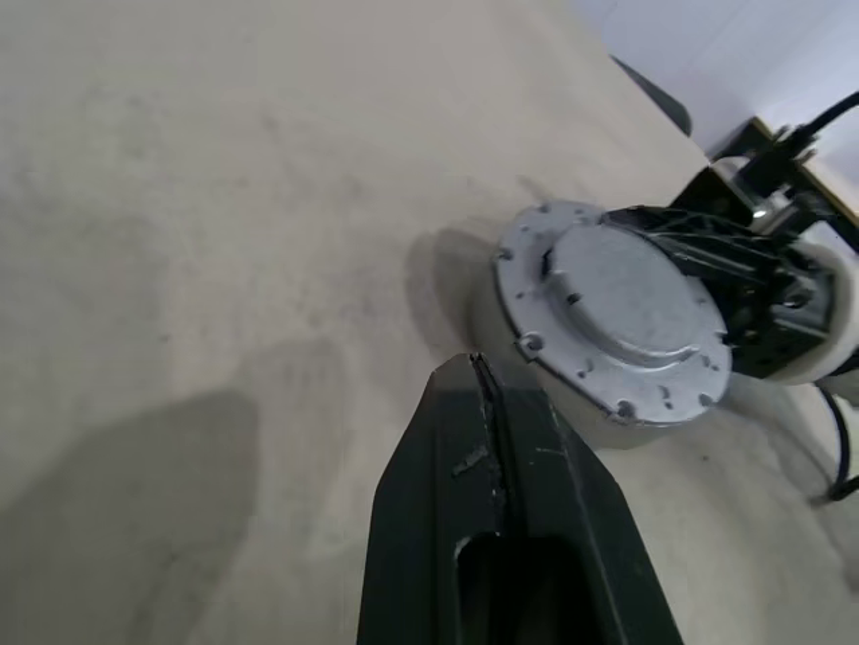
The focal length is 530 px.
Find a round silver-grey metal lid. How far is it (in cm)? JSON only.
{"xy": [600, 308], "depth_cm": 17.9}
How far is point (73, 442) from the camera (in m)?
0.12
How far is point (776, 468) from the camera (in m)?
0.27
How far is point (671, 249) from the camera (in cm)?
20.8
